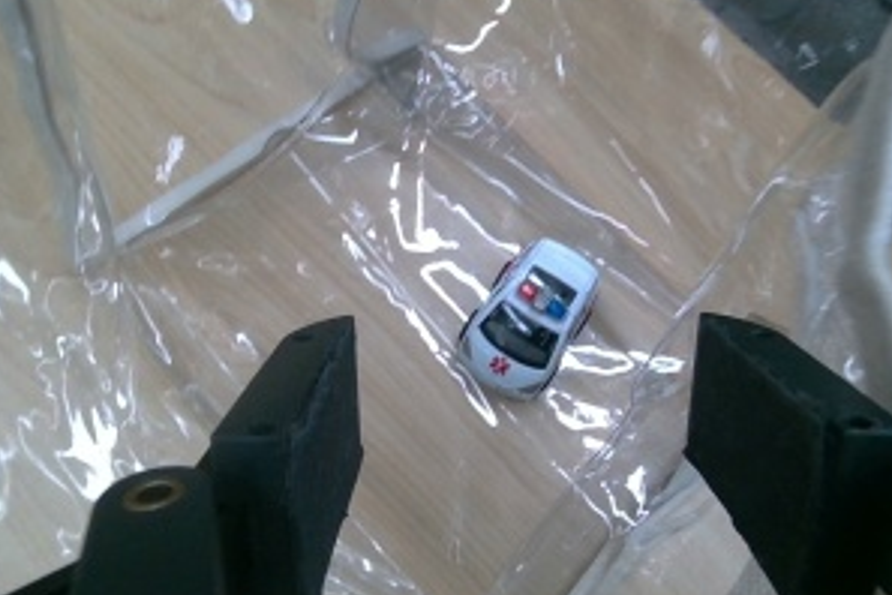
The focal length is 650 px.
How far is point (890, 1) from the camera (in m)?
1.34
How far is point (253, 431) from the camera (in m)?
0.07
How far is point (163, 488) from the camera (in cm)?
6.6
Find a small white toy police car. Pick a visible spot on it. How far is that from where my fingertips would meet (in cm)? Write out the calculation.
Where the fingertips would meet: at (521, 365), depth ≈ 11.2 cm
Small white toy police car: at (527, 320), depth ≈ 25.3 cm
Forward = object depth - fingertip depth = 25.3 - 11.2 = 14.1 cm
Right of the fingertips ≈ 1.3 cm
Down from the fingertips ≈ -0.7 cm
Distance = sqrt(forward^2 + right^2 + down^2) = sqrt(14.1^2 + 1.3^2 + (-0.7)^2) = 14.2 cm
